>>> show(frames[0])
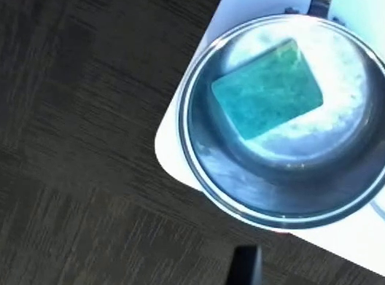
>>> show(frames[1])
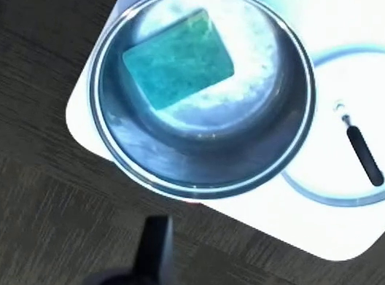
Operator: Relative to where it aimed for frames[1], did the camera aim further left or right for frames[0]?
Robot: Left
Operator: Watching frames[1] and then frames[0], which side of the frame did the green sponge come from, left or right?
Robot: Left
